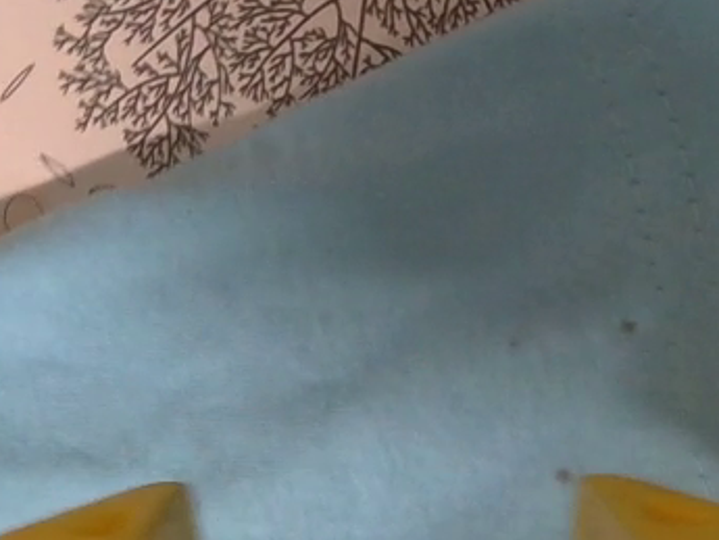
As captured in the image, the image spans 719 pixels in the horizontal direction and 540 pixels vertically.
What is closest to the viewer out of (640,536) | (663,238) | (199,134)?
(640,536)

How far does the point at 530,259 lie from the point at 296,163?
0.122 ft

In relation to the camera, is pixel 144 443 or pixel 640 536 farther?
pixel 144 443

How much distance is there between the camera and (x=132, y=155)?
0.439ft

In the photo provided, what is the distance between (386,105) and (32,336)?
0.072 m

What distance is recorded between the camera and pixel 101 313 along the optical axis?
0.435 feet

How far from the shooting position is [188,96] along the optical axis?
12.9 cm

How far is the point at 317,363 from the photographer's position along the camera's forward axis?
124mm

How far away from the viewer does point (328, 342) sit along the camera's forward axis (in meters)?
0.123

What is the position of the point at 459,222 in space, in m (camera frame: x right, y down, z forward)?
(0.014, -0.007, 0.114)

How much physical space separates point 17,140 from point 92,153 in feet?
0.051

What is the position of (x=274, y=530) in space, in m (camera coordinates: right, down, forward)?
(-0.014, 0.042, 0.135)

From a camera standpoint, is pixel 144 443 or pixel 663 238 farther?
pixel 144 443

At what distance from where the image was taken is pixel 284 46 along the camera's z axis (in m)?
0.122

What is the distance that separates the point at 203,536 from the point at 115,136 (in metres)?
0.068

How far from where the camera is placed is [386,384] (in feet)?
0.398

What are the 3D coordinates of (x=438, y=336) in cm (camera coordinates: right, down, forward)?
(1.1, 0.9, 11.8)

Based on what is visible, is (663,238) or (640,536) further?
(663,238)

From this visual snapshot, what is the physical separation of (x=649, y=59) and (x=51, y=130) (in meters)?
0.097

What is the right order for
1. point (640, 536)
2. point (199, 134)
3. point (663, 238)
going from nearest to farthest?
point (640, 536)
point (663, 238)
point (199, 134)

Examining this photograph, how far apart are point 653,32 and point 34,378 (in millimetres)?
113

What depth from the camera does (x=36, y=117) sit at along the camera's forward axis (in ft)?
0.455

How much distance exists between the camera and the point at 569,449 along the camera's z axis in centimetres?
11.5
